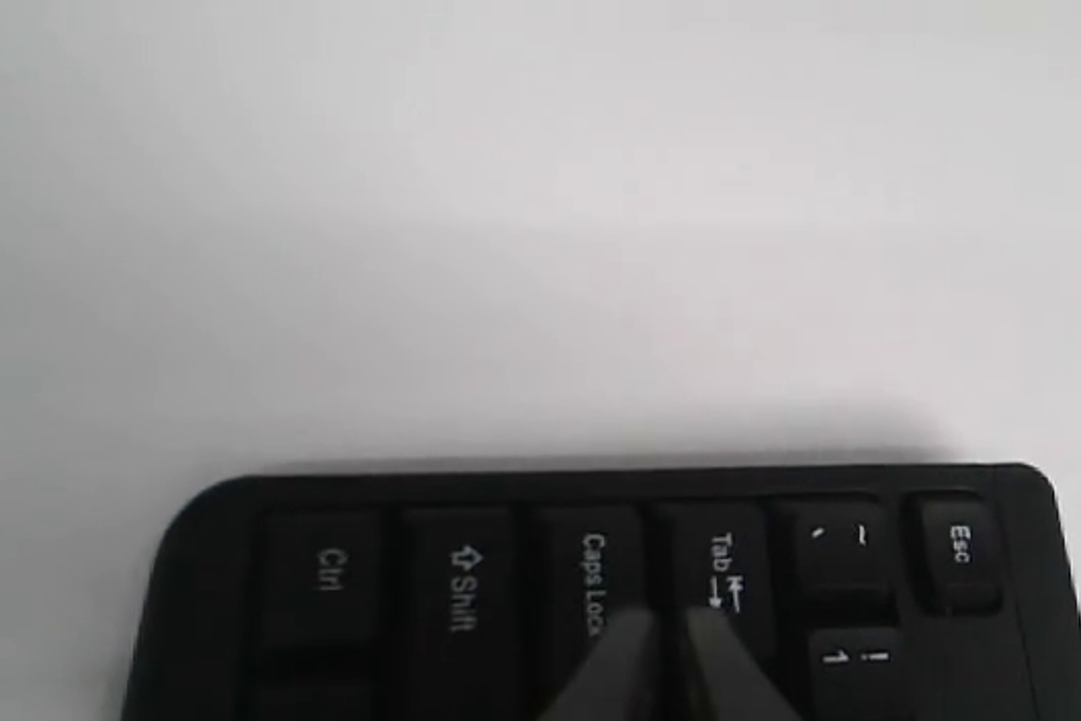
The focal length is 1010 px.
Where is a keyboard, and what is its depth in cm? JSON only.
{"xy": [353, 640], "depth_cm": 14.1}
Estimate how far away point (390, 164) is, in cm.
18.9
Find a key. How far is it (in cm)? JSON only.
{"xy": [320, 554], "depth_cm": 14.5}
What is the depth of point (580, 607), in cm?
14.6
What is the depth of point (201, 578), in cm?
14.5
